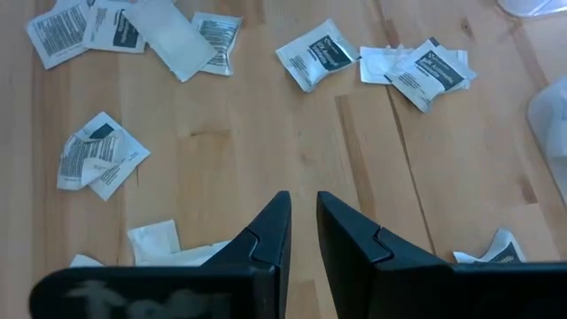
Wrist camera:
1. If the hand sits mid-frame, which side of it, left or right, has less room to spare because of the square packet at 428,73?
Right.
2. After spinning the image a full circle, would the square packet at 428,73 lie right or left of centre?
Right.
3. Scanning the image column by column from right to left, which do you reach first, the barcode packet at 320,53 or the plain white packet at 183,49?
The barcode packet.
